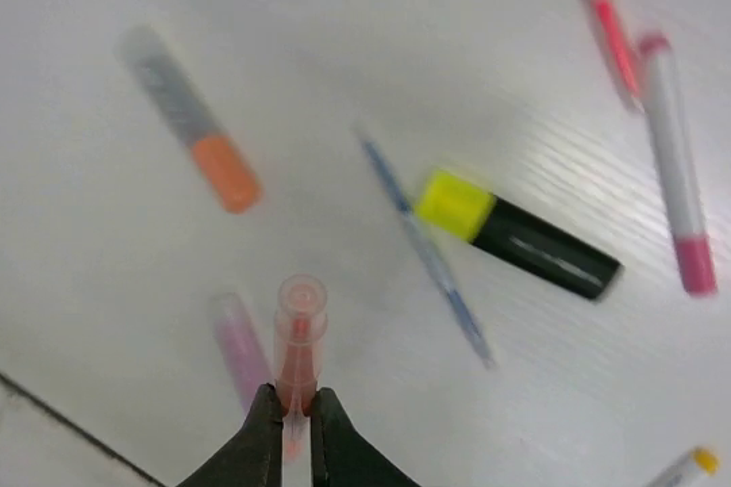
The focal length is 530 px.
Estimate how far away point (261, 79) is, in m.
0.297
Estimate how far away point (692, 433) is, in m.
0.282
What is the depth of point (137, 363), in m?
0.385
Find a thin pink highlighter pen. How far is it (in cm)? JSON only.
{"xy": [660, 84], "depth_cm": 24.1}
